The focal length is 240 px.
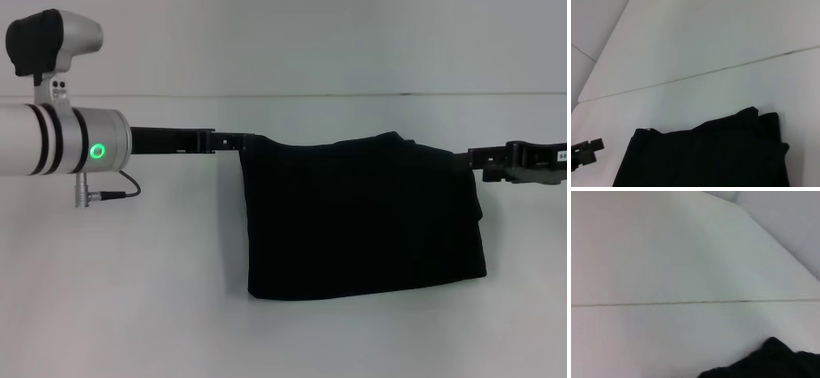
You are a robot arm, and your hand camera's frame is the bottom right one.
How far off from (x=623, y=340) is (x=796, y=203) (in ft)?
2.714

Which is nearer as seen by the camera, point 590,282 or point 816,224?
point 590,282

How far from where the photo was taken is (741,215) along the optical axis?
93.3 centimetres

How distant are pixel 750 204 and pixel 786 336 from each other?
690mm

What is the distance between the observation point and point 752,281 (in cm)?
55.4

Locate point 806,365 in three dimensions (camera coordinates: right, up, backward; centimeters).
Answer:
(18.5, -13.1, -39.2)

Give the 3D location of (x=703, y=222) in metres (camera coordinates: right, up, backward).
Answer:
(0.030, 0.183, -0.683)

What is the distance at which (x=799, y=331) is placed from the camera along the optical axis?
0.493 m

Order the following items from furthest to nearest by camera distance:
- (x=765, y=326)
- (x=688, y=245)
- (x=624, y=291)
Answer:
(x=688, y=245)
(x=765, y=326)
(x=624, y=291)

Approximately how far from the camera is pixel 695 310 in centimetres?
37.8

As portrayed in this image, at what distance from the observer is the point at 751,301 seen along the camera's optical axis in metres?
0.485

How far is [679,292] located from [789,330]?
0.244 meters

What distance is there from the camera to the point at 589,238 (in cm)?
38.2

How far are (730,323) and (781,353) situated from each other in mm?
93

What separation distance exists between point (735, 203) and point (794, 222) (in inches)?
10.62

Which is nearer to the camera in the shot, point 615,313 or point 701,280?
point 615,313

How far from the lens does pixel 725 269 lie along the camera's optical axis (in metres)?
0.533

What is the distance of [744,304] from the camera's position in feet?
1.519

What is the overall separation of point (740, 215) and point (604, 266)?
696mm

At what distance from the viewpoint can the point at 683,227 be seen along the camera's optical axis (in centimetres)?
58.8

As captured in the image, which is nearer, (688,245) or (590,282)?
(590,282)

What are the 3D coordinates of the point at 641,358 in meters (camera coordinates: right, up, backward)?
(-0.058, -0.082, -0.271)

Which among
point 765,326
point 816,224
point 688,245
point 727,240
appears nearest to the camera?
point 765,326
